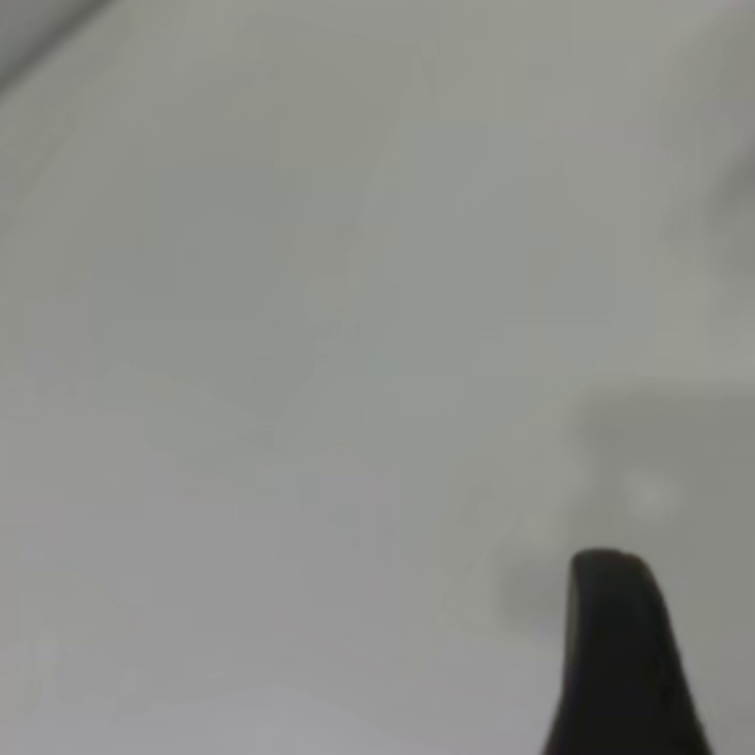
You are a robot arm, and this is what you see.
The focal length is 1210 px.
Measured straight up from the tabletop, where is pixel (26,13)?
17 mm
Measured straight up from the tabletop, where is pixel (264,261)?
0 mm
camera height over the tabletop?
510 mm
